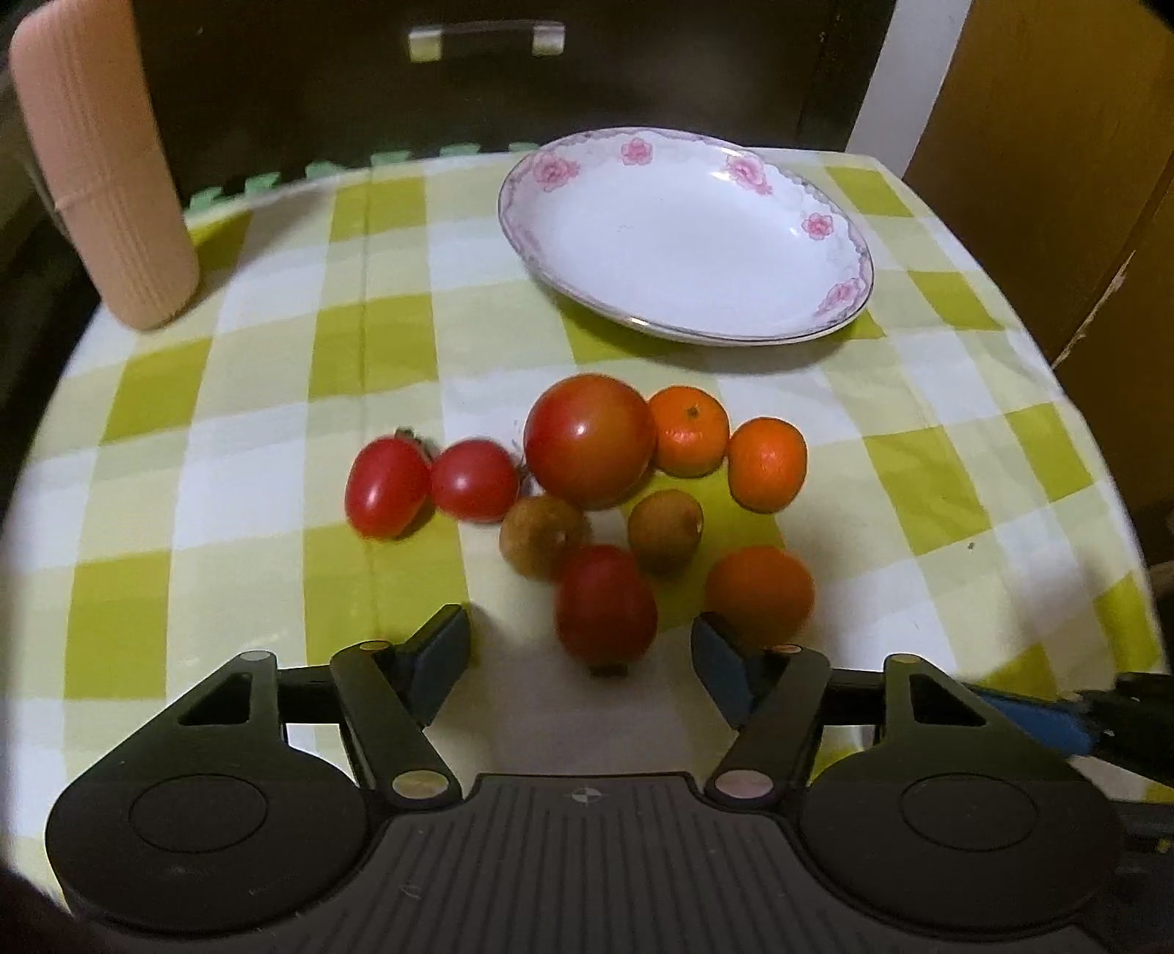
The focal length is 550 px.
object width the big tomato = 40mm.
sensor-to-big tomato distance = 162mm.
farther from viewpoint the white floral plate vs the checked tablecloth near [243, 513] = The white floral plate.
